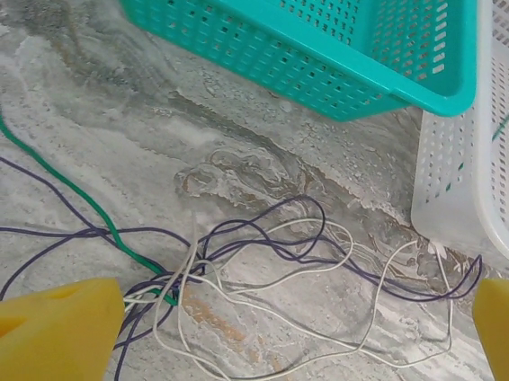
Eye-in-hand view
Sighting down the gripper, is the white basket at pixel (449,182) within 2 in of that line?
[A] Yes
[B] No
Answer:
B
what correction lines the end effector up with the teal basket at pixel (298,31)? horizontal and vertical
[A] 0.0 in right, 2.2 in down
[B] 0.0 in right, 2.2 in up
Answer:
B
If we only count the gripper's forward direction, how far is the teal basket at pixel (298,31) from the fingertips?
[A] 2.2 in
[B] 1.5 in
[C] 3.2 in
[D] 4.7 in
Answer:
D
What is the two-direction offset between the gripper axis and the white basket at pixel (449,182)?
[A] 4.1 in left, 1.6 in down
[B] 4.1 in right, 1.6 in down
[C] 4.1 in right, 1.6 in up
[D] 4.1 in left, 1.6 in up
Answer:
B
